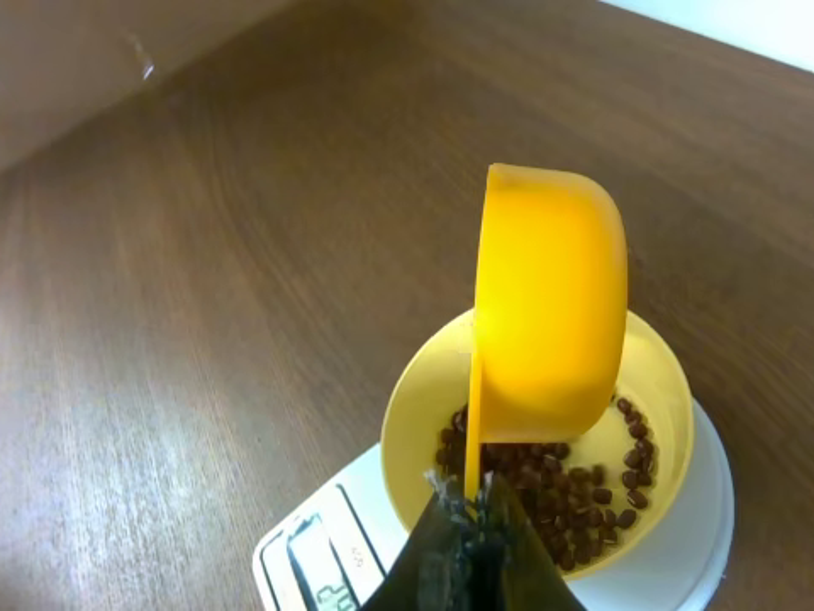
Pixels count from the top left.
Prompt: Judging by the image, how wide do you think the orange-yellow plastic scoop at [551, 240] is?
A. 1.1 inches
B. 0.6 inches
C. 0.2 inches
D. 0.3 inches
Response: A. 1.1 inches

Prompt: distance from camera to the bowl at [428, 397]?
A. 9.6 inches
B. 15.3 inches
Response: A. 9.6 inches

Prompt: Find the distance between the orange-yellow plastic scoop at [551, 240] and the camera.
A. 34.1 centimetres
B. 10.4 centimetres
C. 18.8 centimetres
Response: B. 10.4 centimetres

